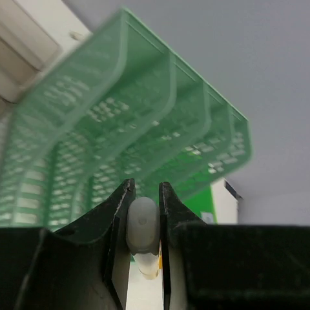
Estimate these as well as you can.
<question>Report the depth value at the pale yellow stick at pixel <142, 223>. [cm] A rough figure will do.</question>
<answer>10 cm.</answer>
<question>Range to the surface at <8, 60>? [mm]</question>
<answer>411 mm.</answer>
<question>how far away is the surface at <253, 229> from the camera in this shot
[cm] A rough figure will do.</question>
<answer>3 cm.</answer>
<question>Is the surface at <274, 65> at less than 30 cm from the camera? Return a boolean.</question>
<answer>False</answer>
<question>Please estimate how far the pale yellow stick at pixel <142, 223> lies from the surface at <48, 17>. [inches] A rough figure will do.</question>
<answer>22 in.</answer>
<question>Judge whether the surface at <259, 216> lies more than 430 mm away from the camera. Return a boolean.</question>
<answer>True</answer>
